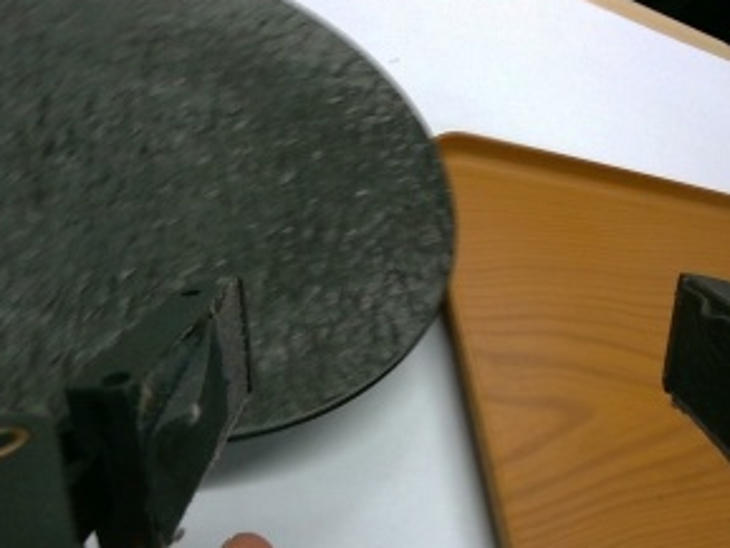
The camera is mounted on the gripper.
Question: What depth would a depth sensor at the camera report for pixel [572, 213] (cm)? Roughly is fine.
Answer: Approx. 29 centimetres

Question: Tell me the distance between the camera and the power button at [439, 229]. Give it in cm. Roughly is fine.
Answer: Power button not visible

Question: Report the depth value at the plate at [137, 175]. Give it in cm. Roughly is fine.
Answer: Approx. 19 centimetres

